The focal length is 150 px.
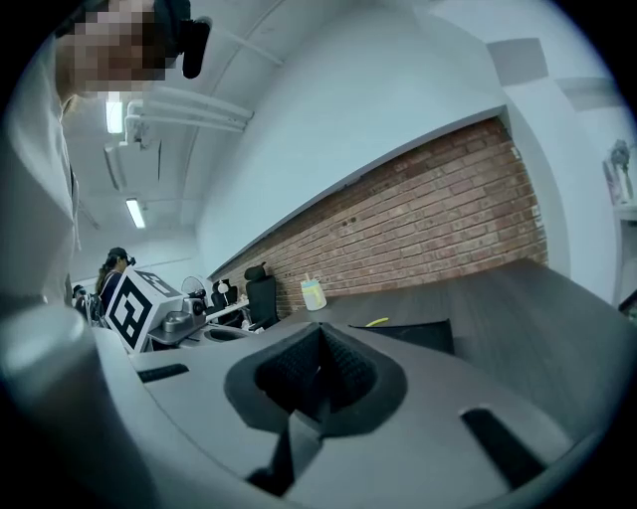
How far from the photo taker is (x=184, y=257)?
3249mm

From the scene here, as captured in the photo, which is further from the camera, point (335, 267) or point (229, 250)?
point (229, 250)

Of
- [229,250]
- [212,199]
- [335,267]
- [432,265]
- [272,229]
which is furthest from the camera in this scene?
[212,199]

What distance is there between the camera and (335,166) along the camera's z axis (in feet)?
2.67

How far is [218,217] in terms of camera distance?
6.897 ft

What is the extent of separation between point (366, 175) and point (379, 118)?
0.33m

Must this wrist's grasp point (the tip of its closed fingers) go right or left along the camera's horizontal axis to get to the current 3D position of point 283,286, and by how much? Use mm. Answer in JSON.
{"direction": "left", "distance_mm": 372}

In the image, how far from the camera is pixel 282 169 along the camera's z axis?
3.563 ft

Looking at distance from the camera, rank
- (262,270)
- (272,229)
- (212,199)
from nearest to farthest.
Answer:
(272,229) < (262,270) < (212,199)

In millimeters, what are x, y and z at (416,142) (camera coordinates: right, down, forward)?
(473, -535, 565)

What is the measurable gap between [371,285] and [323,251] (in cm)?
42.5

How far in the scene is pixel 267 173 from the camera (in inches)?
47.41

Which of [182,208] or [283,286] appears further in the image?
[182,208]

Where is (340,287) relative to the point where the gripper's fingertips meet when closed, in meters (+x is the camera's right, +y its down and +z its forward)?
(0.162, 0.212, 0.975)

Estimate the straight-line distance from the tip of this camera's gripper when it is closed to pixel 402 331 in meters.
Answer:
0.27

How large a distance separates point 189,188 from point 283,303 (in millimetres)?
2919

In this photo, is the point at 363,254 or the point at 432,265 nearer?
the point at 432,265

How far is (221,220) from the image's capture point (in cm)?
203.1

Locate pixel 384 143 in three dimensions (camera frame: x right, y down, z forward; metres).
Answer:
(0.327, -0.546, 0.628)

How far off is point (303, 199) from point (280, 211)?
26.4 cm

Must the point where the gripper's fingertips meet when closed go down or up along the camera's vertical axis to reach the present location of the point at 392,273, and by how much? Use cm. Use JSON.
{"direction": "down", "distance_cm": 7.9}

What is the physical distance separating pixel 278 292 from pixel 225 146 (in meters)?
2.19

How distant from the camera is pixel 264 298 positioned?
1.43m

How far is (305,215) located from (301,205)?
15.9 cm

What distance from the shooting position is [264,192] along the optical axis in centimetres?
126.7

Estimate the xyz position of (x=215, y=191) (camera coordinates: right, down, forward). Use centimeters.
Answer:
(-170.0, -98.7, 207.1)

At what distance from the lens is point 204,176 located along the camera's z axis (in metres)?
2.20
